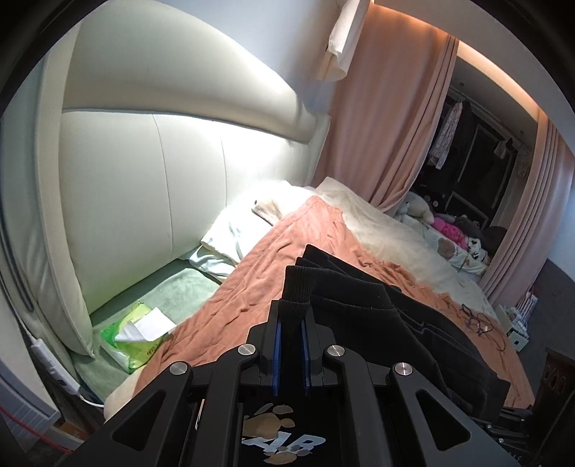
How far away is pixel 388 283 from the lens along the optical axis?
859mm

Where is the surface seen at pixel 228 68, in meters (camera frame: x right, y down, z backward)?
(-0.153, -0.452, -0.405)

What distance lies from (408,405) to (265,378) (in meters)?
0.048

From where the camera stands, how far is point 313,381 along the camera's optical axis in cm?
6.7

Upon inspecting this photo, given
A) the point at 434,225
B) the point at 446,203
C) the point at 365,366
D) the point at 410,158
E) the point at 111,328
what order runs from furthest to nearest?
the point at 446,203 → the point at 434,225 → the point at 410,158 → the point at 111,328 → the point at 365,366

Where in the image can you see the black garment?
(359, 305)

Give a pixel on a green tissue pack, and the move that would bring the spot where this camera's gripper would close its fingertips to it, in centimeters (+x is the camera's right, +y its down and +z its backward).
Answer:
(132,334), offset (-25.2, 10.4, -14.2)

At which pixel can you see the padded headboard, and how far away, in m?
(161, 172), 0.366 m

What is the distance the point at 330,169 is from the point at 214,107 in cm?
113.5

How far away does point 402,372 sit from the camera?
0.061 meters

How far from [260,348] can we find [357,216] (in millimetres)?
1181

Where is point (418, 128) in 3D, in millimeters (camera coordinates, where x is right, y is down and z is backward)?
(876, -815, -1163)

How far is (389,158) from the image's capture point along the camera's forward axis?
4.383 feet

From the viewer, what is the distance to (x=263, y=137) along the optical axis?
0.758 meters

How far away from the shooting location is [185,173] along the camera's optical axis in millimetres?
433

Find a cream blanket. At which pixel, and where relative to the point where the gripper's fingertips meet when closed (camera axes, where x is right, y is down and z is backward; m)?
(381,230), offset (0.515, -0.136, -1.040)

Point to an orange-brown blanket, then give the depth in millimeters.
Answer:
[287,259], 610 millimeters

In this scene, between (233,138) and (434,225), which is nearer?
(233,138)

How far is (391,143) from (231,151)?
46.34 inches

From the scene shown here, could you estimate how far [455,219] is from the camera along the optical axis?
1647 millimetres

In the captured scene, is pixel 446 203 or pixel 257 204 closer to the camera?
pixel 257 204

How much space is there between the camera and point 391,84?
1.118 metres
